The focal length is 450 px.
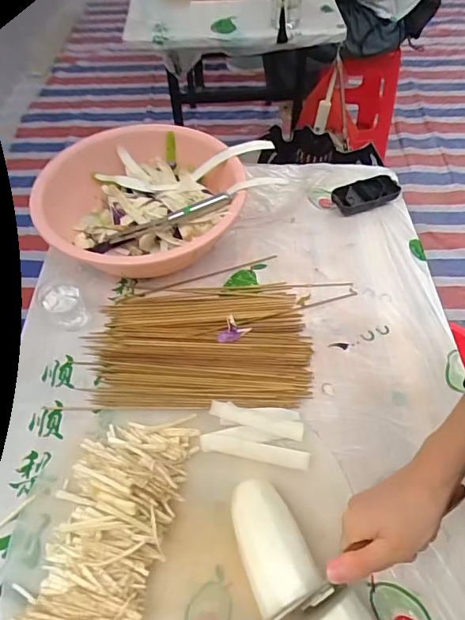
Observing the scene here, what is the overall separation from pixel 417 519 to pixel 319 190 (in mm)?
535

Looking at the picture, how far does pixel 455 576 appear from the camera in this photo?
0.433m

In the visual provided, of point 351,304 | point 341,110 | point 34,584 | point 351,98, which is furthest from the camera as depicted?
point 351,98

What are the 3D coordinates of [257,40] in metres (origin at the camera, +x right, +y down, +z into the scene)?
(0.058, -0.630, 1.051)

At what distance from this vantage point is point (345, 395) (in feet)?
1.782

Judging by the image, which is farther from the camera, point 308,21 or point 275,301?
point 308,21

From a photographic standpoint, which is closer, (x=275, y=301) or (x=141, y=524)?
(x=141, y=524)

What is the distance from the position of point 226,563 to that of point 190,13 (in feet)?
4.003

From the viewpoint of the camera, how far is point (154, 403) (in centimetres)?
53.6

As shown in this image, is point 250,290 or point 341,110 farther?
point 341,110

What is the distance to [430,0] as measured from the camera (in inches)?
56.21

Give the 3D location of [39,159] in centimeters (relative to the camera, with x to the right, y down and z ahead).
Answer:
(-77.4, -60.3, 179.8)

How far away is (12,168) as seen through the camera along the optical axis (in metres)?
1.738

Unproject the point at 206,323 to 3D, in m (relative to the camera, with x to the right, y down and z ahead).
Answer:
(-0.034, 0.018, 0.597)

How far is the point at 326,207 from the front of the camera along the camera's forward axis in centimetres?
73.6

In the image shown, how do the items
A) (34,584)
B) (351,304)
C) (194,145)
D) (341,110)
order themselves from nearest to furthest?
1. (34,584)
2. (351,304)
3. (194,145)
4. (341,110)

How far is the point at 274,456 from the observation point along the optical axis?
0.494 metres

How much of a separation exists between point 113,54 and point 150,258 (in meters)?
1.820

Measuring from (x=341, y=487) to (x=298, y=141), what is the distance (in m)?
1.081

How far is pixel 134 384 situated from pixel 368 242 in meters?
0.410

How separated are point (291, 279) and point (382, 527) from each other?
0.362 meters

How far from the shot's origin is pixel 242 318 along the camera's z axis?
601 millimetres

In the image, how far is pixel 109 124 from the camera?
1871 millimetres
